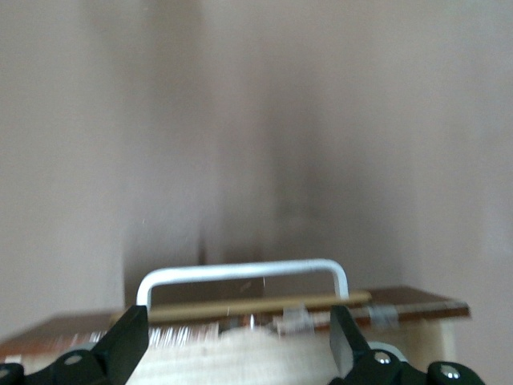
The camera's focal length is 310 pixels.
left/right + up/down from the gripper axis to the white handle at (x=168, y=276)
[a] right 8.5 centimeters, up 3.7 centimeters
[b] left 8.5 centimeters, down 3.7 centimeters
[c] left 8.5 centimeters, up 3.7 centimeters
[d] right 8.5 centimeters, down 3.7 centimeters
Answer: [b] left 8.5 centimeters, down 3.7 centimeters
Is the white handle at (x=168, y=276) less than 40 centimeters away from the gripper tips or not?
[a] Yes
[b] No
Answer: [a] Yes
